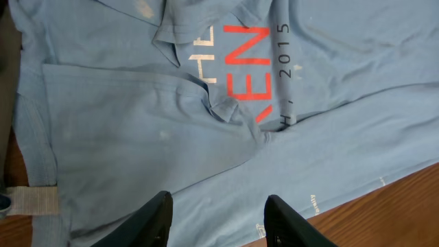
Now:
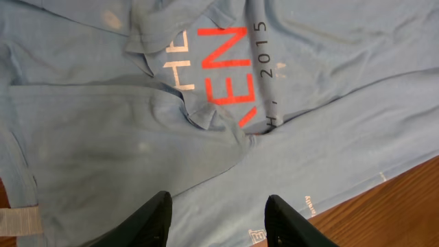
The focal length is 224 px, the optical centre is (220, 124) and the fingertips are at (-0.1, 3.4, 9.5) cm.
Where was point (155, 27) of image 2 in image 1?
[190, 18]
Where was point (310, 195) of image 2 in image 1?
[315, 194]
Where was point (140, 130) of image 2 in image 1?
[162, 118]
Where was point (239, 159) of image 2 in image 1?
[253, 154]
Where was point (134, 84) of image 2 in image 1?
[160, 72]
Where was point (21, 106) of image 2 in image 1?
[51, 85]
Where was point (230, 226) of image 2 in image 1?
[239, 219]
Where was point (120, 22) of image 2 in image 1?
[152, 12]
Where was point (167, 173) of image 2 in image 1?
[184, 163]
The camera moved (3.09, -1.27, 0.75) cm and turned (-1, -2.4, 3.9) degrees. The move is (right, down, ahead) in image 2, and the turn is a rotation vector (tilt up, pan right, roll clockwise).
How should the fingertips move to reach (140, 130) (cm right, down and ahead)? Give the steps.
Match in image 1: (162, 118)
Lens distortion: small
Corrected for the turn = (162, 118) rotated by (1, 2.4, -3.9) degrees = (171, 118)
Disparity in x = 171 - 140 = 31 px
Pixels from centre = 171 - 220 = -49 px
Depth = (focal length × move right - pixels from centre × move ahead) / disparity = (224 × 3.09 - (-49) × 0.75) / 31 = (692.16 - (-36.75)) / 31 = 728.91 / 31 = 23.5 cm
Right of the camera = (x - centre x) × depth / focal length = (140 - 220) × 23.5 / 224 = -8.4 cm
Down from the camera = (y - centre y) × depth / focal length = (130 - 124) × 23.5 / 224 = 0.6 cm
From the fingertips = (right, down, depth) - fingertips = (-8.4, 0.6, 23.5) - (-0.1, 3.4, 9.5) = (-8.3, -2.8, 14.0) cm
If I closed now, would that point be between the fingertips? no
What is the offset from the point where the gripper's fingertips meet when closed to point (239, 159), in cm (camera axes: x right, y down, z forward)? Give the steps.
Match in image 1: (253, 154)
Lens distortion: small
Corrected for the turn = (253, 154) rotated by (1, 2.4, -3.9) degrees = (264, 148)
Disparity in x = 264 - 239 = 25 px
Pixels from centre = 264 - 220 = 44 px
Depth = (focal length × move right - pixels from centre × move ahead) / disparity = (224 × 3.09 - 44 × 0.75) / 25 = (692.16 - 33) / 25 = 659.16 / 25 = 26.4 cm
Right of the camera = (x - centre x) × depth / focal length = (239 - 220) × 26.4 / 224 = 2.2 cm
Down from the camera = (y - centre y) × depth / focal length = (159 - 124) × 26.4 / 224 = 4.1 cm
From the fingertips = (right, down, depth) - fingertips = (2.2, 4.1, 26.4) - (-0.1, 3.4, 9.5) = (2.3, 0.7, 16.9) cm
If I closed now, would that point be between the fingertips? no
